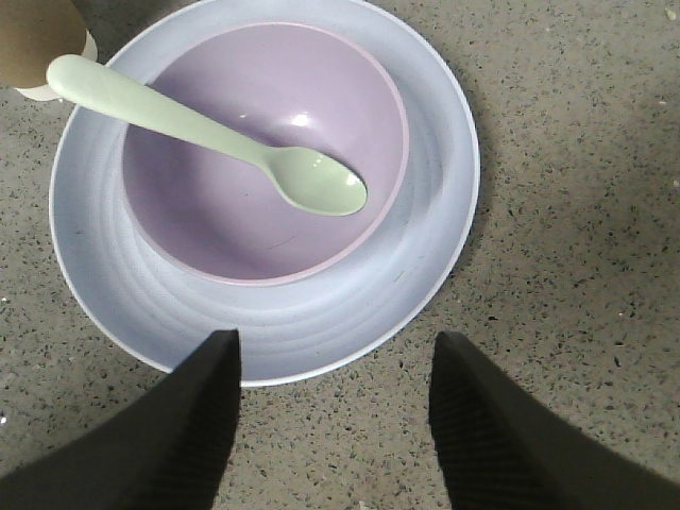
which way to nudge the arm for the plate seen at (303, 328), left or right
Left.
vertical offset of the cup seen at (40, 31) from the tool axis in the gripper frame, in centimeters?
7.4 centimeters up.
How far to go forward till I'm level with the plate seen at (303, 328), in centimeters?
Approx. 11.3 centimeters.
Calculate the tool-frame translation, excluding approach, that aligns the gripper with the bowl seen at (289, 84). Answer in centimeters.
2.6 centimeters left, then 4.7 centimeters up.
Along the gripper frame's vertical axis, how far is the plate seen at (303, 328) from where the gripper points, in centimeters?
5.7 centimeters down.
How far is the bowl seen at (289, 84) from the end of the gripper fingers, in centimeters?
Approx. 20.3 centimeters.
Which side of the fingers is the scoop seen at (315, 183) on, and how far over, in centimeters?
1.2 centimeters left.
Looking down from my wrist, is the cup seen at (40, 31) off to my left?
Yes.
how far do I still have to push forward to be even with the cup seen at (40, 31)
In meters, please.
Approx. 0.209 meters.
